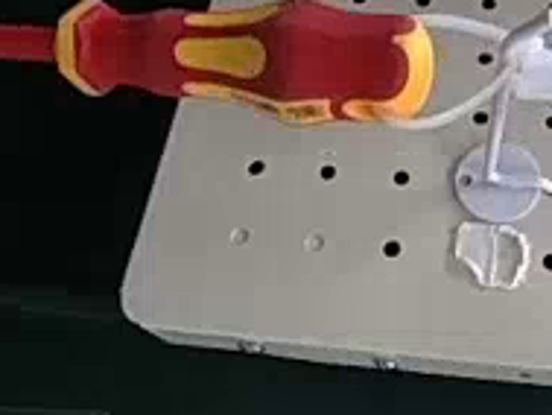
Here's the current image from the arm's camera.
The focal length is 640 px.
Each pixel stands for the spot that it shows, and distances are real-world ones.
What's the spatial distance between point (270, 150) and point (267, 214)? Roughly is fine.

About 3 cm.

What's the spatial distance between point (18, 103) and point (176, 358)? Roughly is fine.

About 15 cm.

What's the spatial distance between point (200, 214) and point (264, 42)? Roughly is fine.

About 11 cm.

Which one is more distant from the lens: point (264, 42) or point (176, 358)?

Point (176, 358).

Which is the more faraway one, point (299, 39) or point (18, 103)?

Point (18, 103).

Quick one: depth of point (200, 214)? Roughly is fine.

About 26 cm.

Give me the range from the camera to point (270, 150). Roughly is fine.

About 26 cm.

